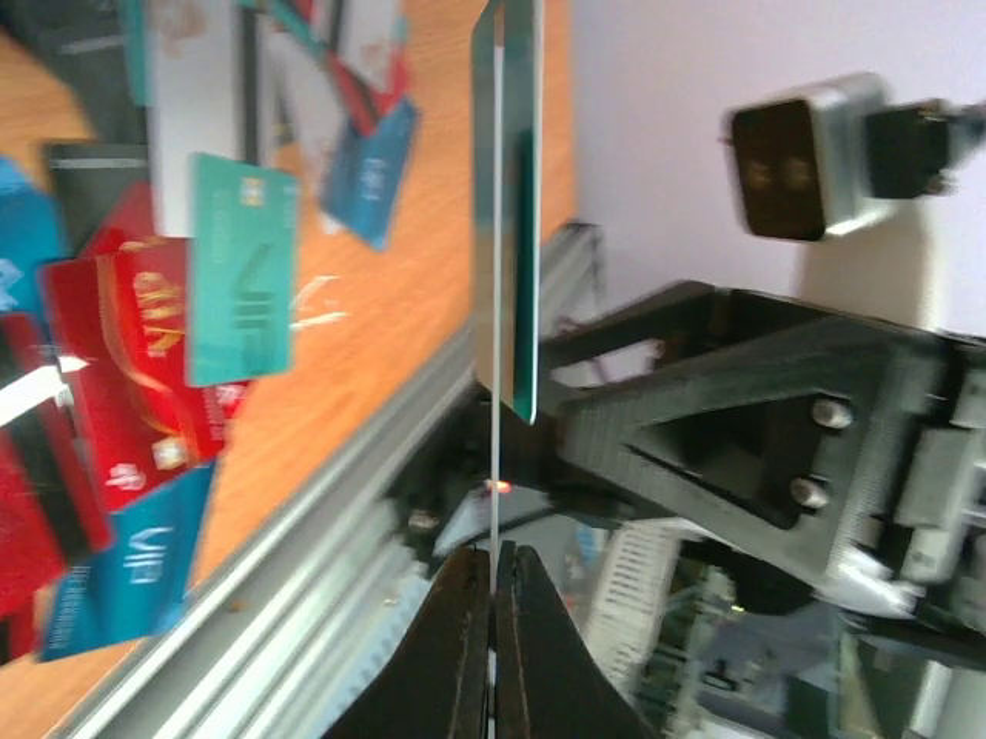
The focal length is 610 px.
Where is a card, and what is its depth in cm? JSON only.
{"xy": [244, 247], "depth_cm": 23.9}
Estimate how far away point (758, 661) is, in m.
3.186
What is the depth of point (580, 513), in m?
0.368
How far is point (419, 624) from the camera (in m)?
0.068
